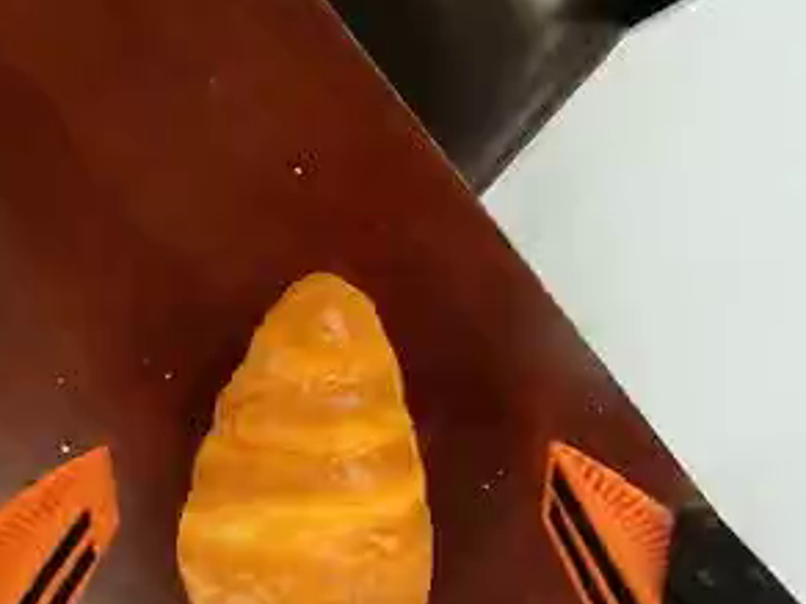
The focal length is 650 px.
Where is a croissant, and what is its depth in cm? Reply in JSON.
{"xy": [307, 530], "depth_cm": 15.5}
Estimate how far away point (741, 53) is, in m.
0.836
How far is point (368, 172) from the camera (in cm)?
17.8
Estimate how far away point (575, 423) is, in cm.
19.0
